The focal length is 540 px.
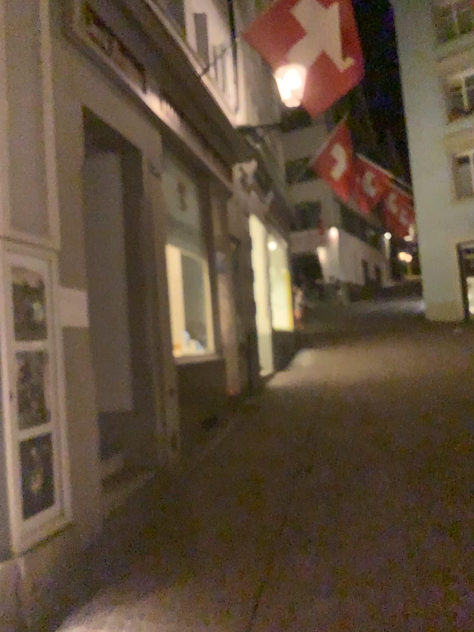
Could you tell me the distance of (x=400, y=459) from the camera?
474 centimetres

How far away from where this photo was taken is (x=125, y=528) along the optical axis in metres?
3.74

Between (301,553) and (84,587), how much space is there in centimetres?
128

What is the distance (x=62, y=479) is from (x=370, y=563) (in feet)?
6.07

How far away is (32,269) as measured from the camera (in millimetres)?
2986

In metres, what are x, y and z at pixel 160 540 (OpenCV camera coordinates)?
(-0.50, 1.54, 3.56)

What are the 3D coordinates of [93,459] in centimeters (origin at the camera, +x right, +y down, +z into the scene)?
(-101, 107, 381)

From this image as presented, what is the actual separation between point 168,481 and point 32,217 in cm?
267

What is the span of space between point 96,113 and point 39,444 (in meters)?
2.82

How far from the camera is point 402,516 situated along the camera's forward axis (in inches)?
144

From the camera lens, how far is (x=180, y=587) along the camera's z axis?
117 inches

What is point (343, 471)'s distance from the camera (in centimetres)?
463

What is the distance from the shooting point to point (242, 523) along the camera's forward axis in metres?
3.77

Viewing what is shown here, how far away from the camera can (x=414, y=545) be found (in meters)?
3.24

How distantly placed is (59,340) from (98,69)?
102 inches

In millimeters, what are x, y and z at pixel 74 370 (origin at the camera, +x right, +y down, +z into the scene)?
(-1028, 389, 3406)

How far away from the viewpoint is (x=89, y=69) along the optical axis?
4.28 meters

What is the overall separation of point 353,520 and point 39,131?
10.5 ft
